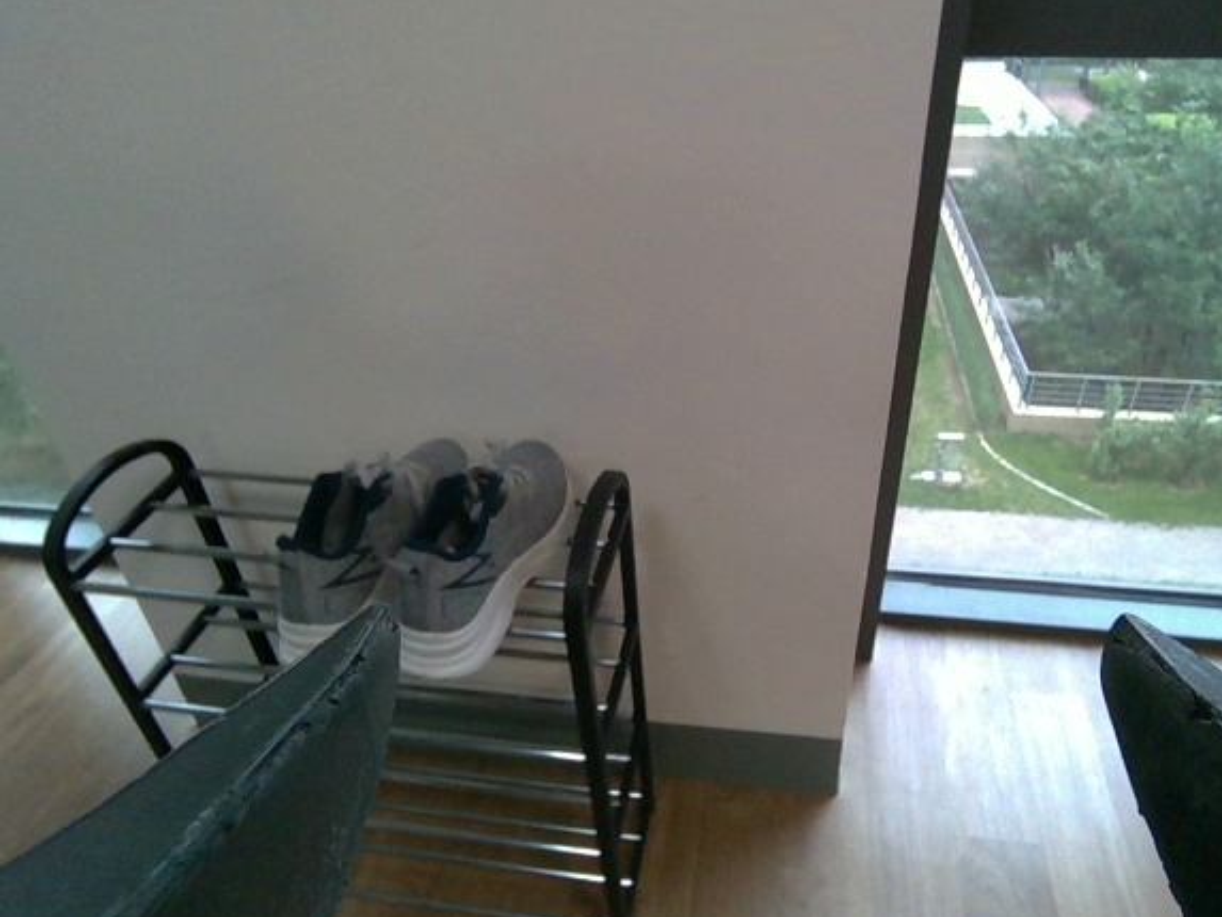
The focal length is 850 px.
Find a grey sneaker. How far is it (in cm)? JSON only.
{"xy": [363, 508], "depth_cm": 62.8}
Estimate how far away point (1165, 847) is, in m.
0.09
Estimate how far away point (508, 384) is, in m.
0.71
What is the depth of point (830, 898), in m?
0.92
